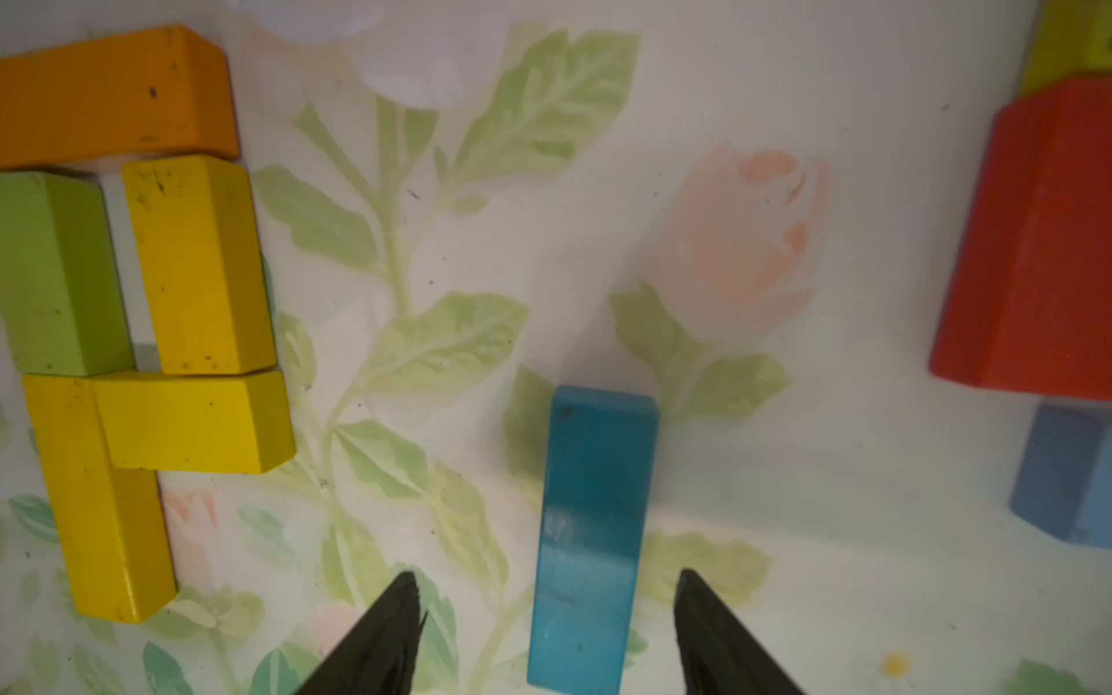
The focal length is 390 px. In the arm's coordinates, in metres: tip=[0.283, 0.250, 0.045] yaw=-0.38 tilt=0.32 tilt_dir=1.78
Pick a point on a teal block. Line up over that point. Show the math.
Teal block: pixel (593, 529)
Spot straight below the gripper: (558, 541)
Offset right in the picture ≈ 0.009 m
Offset up in the picture ≈ 0.004 m
Picture right, in the arm's axes = (cos(yaw), sin(yaw)) = (cos(-0.38), sin(-0.38)) = (0.929, -0.371)
Picture up, in the arm's axes = (-sin(yaw), cos(yaw)) = (0.371, 0.929)
Move = offset right · picture right + offset up · picture up = 0.009 · (0.929, -0.371) + 0.004 · (0.371, 0.929) = (0.010, 0.000) m
Goal = tip + move = (0.283, 0.250) + (0.010, 0.000) = (0.293, 0.250) m
Distance to move = √(0.010² + 0.000²) = 0.010 m
Lined up before moving (within 0.02 m)? 0.010 < 0.02, so yes
